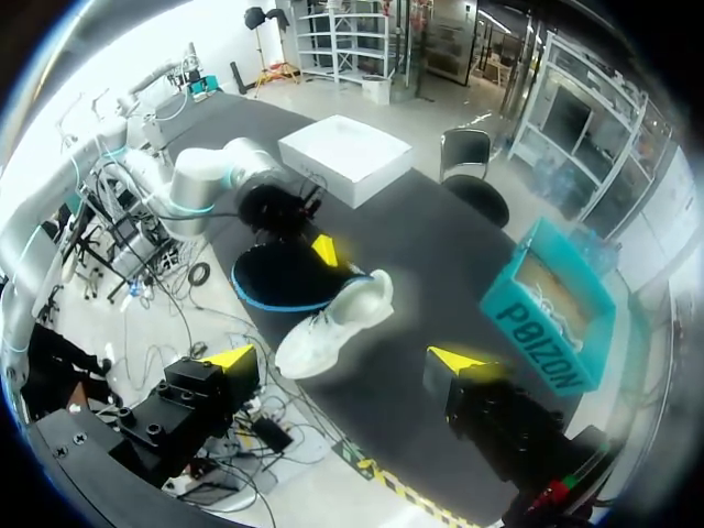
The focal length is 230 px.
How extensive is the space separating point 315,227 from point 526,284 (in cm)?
60.2

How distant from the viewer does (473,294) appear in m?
0.524

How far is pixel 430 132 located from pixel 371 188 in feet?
7.547

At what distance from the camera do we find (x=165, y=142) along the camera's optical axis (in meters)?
1.143

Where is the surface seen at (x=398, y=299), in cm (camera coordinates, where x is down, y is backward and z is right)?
(7.7, -53.0, 12.6)

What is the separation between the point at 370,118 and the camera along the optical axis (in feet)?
8.035

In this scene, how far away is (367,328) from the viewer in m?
0.502

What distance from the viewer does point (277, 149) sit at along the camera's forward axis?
0.856 meters

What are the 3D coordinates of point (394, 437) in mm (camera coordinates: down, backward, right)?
(355, -381, 104)

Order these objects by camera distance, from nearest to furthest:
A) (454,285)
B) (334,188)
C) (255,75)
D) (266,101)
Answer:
(454,285)
(334,188)
(266,101)
(255,75)

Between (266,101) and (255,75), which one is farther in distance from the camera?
(255,75)

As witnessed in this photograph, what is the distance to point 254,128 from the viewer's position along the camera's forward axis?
0.992m

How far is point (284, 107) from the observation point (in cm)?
282.0

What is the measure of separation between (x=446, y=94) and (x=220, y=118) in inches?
151.85

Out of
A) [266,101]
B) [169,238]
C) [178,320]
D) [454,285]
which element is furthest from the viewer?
[266,101]

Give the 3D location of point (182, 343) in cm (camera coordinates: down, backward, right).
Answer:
(51.9, -122.6, -109.5)

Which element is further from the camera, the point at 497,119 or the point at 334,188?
the point at 497,119

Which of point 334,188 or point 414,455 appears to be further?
point 334,188

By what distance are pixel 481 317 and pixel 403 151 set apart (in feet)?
1.763

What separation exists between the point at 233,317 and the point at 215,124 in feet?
4.085

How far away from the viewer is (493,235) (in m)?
0.606

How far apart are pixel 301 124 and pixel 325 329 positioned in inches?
38.95

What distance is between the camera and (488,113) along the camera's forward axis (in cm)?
269.3
